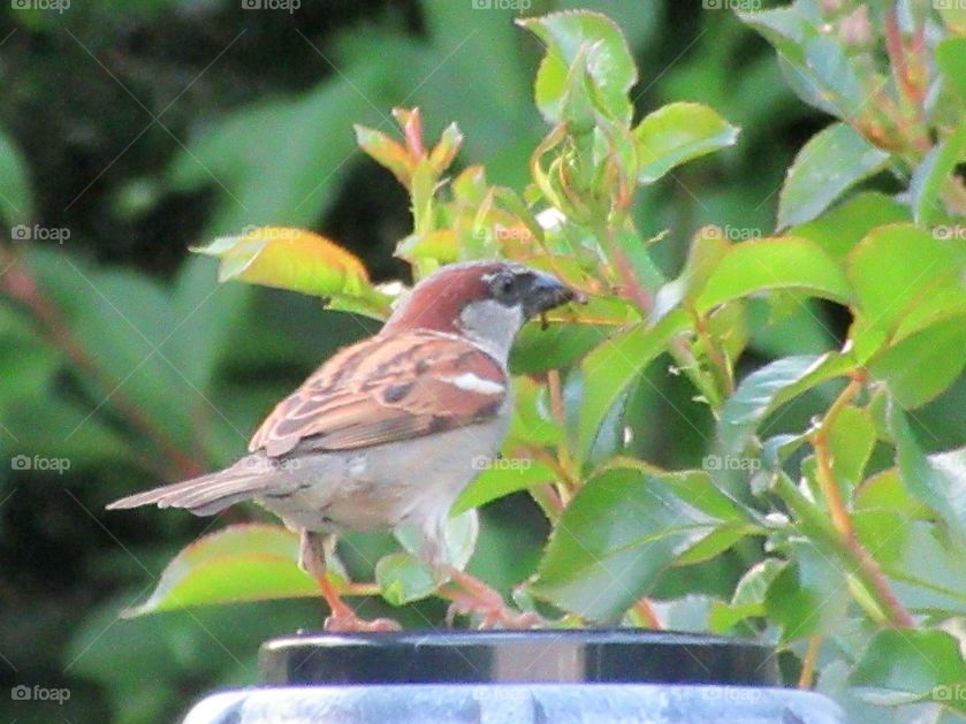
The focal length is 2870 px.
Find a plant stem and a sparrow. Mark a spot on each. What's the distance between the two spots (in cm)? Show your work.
Plant stem: at (844, 516), depth ~ 76.7 cm
Sparrow: at (390, 429), depth ~ 100.9 cm
Gap across the image ~ 13.0 cm
Depth gap = 100.9 - 76.7 = 24.2 cm
Distance = sqrt(gap across the image**2 + depth gap**2) = sqrt(13.0**2 + 24.2**2) = 27.5 cm
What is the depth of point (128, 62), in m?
1.284
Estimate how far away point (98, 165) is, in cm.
127.2
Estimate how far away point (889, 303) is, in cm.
73.1
